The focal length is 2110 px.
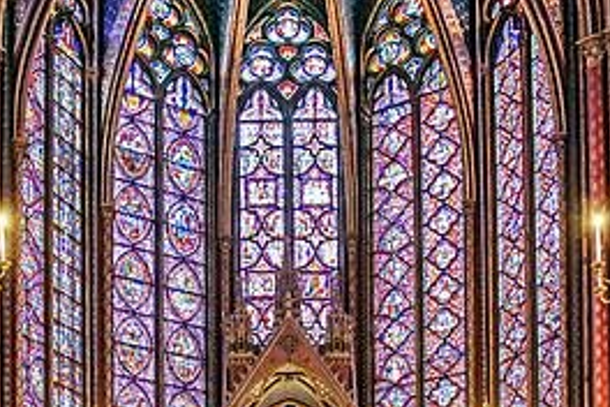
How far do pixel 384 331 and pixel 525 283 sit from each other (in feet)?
16.9

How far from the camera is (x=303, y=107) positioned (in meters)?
46.3

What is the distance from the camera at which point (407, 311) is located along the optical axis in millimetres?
44385

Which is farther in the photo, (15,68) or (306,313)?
(306,313)

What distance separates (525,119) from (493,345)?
466 centimetres

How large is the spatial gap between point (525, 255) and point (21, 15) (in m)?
10.5

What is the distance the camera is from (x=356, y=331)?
44.4 meters

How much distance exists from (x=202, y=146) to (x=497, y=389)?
28.7 ft

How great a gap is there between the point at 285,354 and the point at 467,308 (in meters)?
4.46

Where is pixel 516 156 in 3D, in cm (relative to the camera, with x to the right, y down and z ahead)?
(419, -94, 4176)

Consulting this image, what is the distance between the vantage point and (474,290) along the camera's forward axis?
141 feet

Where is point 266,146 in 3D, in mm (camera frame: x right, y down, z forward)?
(-836, -1241, 46211)

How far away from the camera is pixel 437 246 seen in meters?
44.3

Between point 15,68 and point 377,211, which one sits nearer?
point 15,68

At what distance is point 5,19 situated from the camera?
3782 cm

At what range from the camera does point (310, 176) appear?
46.0m

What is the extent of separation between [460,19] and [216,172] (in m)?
6.29

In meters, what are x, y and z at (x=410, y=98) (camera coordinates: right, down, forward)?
(2.27, -2.27, 45.62)

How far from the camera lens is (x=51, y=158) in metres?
41.0

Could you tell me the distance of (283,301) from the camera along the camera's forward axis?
134ft
